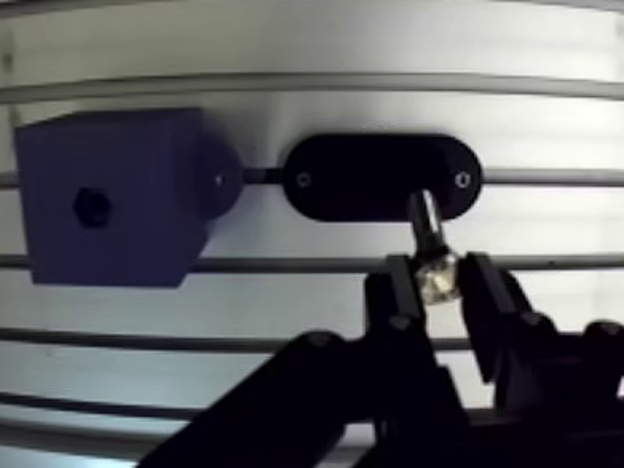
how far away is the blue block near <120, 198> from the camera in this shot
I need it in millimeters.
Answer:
258 mm.
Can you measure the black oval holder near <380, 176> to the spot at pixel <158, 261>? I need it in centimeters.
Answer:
Just about 12.0 cm.
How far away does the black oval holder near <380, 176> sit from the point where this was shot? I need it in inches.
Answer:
It's roughly 12.2 in from the lens.
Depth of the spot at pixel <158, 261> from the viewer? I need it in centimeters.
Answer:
I'd estimate 26.6 cm.
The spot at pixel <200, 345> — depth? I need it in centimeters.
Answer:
Around 36.1 cm.
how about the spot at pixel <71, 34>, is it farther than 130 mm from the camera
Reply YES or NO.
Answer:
YES
